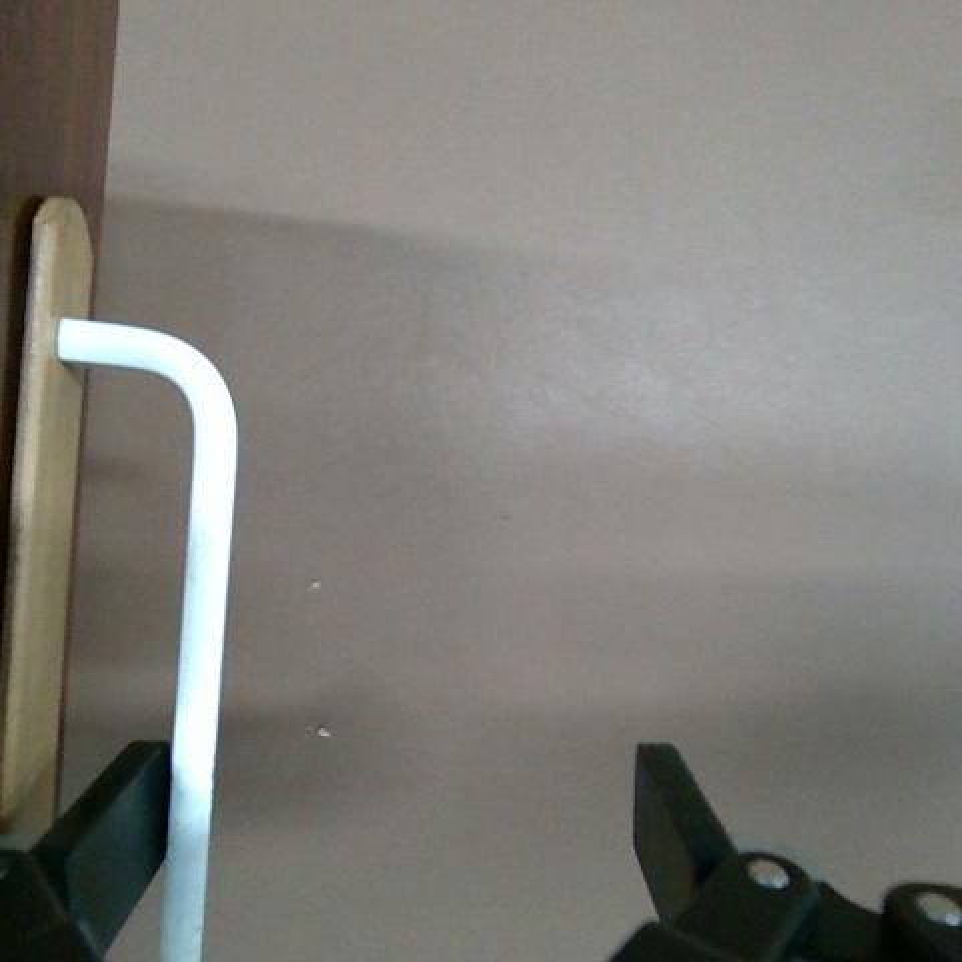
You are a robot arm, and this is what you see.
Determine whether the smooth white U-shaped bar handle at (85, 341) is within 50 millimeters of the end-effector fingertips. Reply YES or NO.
NO.
